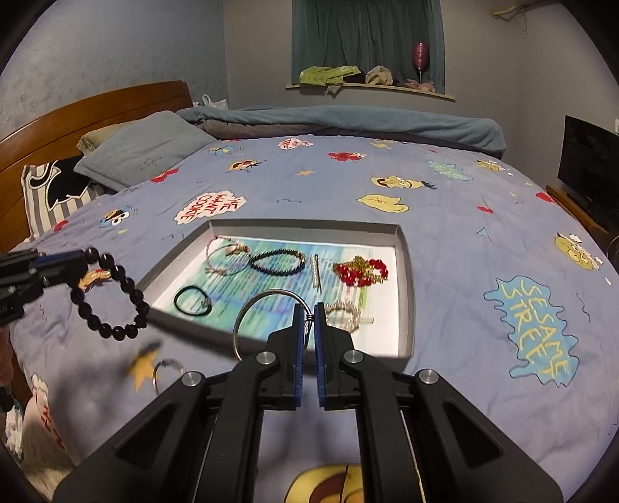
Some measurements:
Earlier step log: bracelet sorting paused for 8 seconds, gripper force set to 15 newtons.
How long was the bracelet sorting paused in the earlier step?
The bracelet sorting was paused for 8 seconds.
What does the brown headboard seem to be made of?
It seems to be made of wood.
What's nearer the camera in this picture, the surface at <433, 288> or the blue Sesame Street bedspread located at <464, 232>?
The surface at <433, 288> is closer.
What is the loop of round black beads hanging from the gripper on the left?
A beaded bracelet
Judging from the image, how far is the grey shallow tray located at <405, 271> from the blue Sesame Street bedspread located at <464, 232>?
They're about 7.6 inches apart.
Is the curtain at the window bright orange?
No, it's dark green-blue.
